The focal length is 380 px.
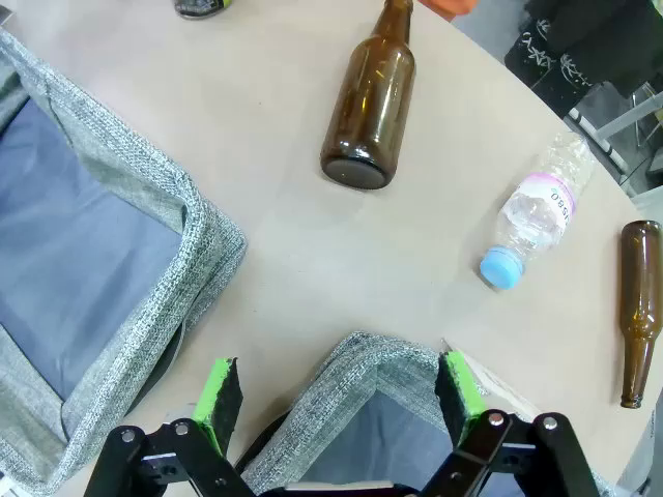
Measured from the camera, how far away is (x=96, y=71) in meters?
0.267

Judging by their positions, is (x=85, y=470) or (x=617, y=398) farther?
(x=617, y=398)

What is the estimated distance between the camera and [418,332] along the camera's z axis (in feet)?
0.905

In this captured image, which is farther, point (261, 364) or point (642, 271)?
point (642, 271)

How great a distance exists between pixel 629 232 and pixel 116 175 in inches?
18.24

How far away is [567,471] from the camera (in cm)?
6.6

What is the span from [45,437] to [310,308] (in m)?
0.225

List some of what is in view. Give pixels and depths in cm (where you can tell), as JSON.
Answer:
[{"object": "clear plastic bottle", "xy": [539, 212]}, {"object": "brown bottle", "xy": [368, 104], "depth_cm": 24.7}]

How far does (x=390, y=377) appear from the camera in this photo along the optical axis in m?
0.247

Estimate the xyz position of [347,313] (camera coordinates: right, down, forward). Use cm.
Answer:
(1.2, 4.2, 27.0)

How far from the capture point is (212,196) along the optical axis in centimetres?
26.8

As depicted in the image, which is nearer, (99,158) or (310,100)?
(99,158)

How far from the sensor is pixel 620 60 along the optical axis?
2.258 feet

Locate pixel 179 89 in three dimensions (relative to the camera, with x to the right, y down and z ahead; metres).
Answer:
(-0.128, -0.141, 0.276)

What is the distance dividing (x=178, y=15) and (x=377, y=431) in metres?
0.406

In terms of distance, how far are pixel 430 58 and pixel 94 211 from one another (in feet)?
1.076

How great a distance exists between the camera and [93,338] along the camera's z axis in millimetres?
233

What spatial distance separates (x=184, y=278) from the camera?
0.534 feet
